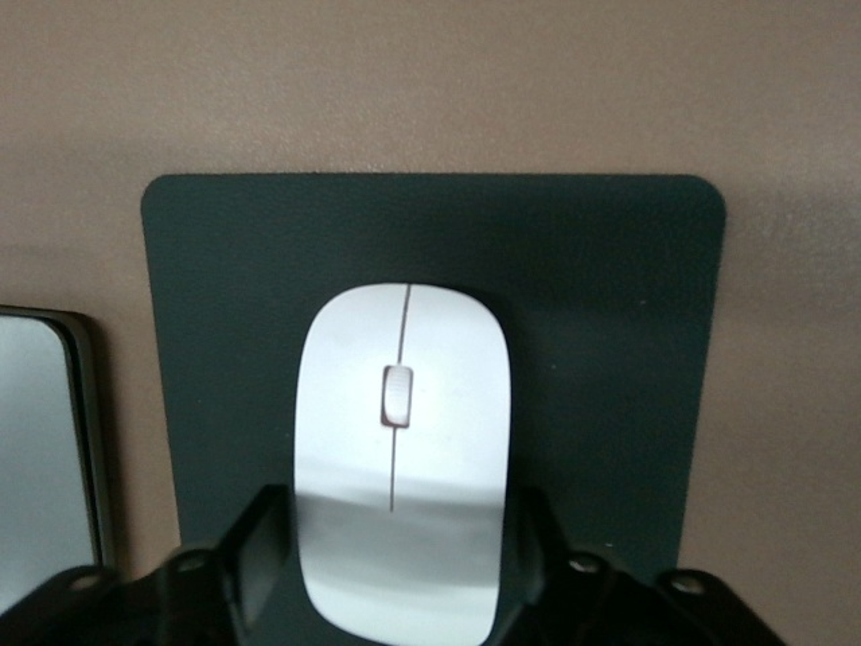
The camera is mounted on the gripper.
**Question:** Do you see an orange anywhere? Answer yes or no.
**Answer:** No.

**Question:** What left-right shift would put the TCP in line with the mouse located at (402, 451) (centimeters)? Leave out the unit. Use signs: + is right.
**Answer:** 0.2

